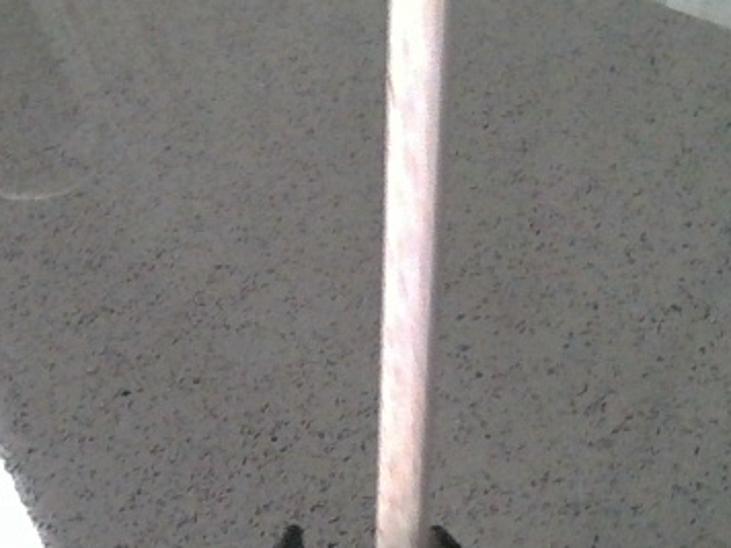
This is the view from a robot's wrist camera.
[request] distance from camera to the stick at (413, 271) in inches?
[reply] From where the picture was taken, the stick at (413, 271) is about 3.3 in away.
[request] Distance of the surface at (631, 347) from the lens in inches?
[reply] From where the picture was taken, the surface at (631, 347) is about 12.1 in away.
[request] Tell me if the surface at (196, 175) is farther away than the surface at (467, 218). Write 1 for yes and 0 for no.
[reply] 1
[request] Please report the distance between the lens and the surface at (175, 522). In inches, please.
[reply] From the viewpoint of this photo, the surface at (175, 522) is 11.1 in away.
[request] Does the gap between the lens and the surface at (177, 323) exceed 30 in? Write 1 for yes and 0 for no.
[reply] 0
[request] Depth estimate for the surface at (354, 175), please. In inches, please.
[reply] The range from the camera to the surface at (354, 175) is 16.1 in.
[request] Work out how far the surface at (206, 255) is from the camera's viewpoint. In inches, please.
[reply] The surface at (206, 255) lies at roughly 15.2 in from the camera.
